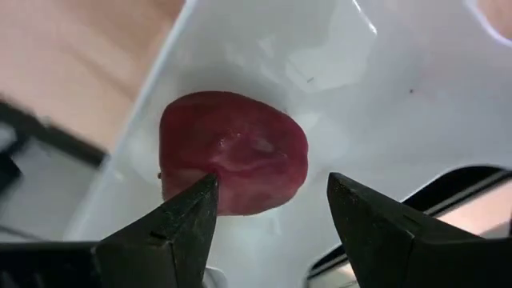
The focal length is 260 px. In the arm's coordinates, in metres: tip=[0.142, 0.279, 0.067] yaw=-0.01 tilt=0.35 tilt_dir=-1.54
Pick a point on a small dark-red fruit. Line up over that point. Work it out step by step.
Small dark-red fruit: pixel (233, 152)
Going straight down, the gripper lands at: (275, 152)
Error right in the picture ≈ -0.020 m
Error up in the picture ≈ 0.005 m
Picture right, in the arm's axes = (cos(yaw), sin(yaw)) = (cos(-0.01), sin(-0.01)) = (1.000, -0.010)
Picture up, in the arm's axes = (-sin(yaw), cos(yaw)) = (0.010, 1.000)
Move = error right × picture right + error up × picture up = -0.020 × (1.000, -0.010) + 0.005 × (0.010, 1.000) = (-0.020, 0.005) m
Target = tip + move = (0.142, 0.279) + (-0.020, 0.005) = (0.122, 0.284) m
Length of the move = √((-0.020)² + 0.005²) = 0.021 m
Lined up before moving (within 0.02 m)? 0.021 ≥ 0.02, so no
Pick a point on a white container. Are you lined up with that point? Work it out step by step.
White container: pixel (264, 65)
Going straight down, the gripper lands at: (275, 152)
Error right in the picture ≈ -0.004 m
Error up in the picture ≈ 0.022 m
Picture right, in the arm's axes = (cos(yaw), sin(yaw)) = (cos(-0.01), sin(-0.01)) = (1.000, -0.010)
Picture up, in the arm's axes = (-sin(yaw), cos(yaw)) = (0.010, 1.000)
Move = error right × picture right + error up × picture up = -0.004 × (1.000, -0.010) + 0.022 × (0.010, 1.000) = (-0.004, 0.022) m
Target = tip + move = (0.142, 0.279) + (-0.004, 0.022) = (0.138, 0.301) m
Length of the move = √((-0.004)² + 0.022²) = 0.022 m
Lined up (within 0.02 m)? 0.022 ≥ 0.02, so no
